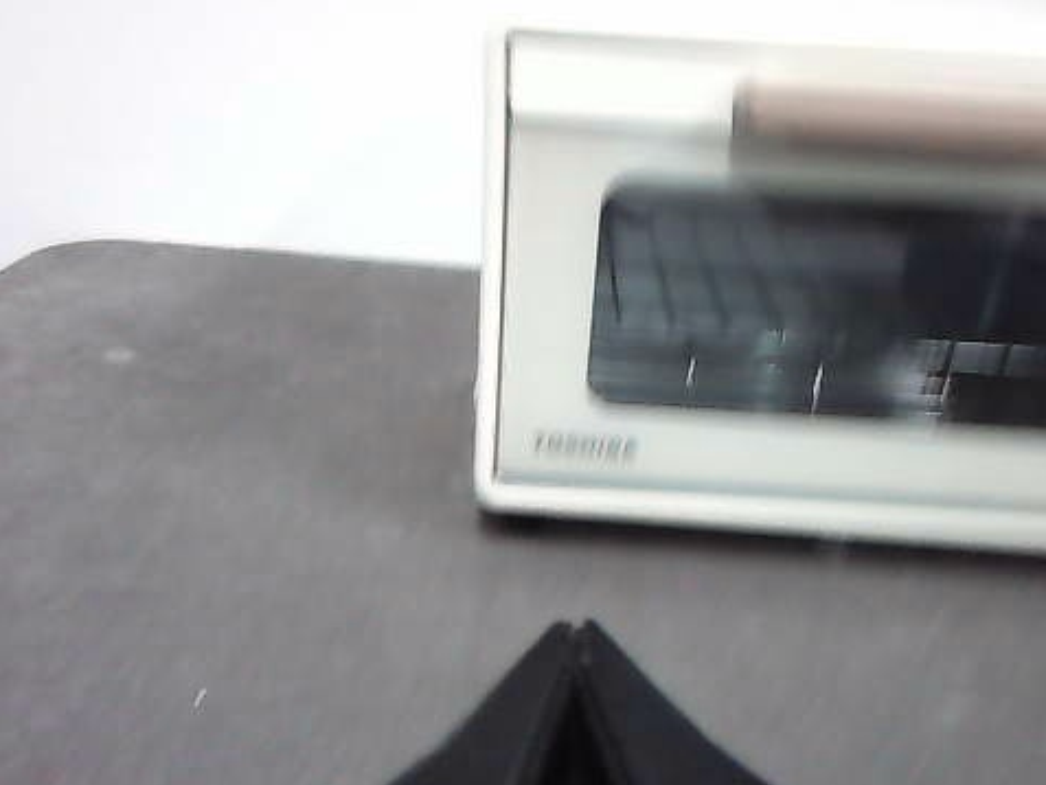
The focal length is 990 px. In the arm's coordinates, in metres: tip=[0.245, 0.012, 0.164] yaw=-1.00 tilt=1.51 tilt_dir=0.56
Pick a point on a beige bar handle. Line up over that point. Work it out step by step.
Beige bar handle: at (1018, 128)
Going straight down, the gripper lands: below the image
Gap right in the image ~ 0.132 m
Gap up in the image ~ 0.222 m
Image right, in the arm's axes = (cos(yaw), sin(yaw)) = (cos(-1.00), sin(-1.00)) = (0.540, -0.841)
Image up, in the arm's axes = (-sin(yaw), cos(yaw)) = (0.841, 0.540)
Move = gap right * image right + gap up * image up = 0.132 * (0.540, -0.841) + 0.222 * (0.841, 0.540) = (0.258, 0.009) m
New position = tip + move = (0.245, 0.012) + (0.258, 0.009) = (0.503, 0.021) m
Length of the move = sqrt(0.258**2 + 0.009**2) = 0.258 m
Lined up to begin with (within 0.02 m)? 0.258 >= 0.02, so no
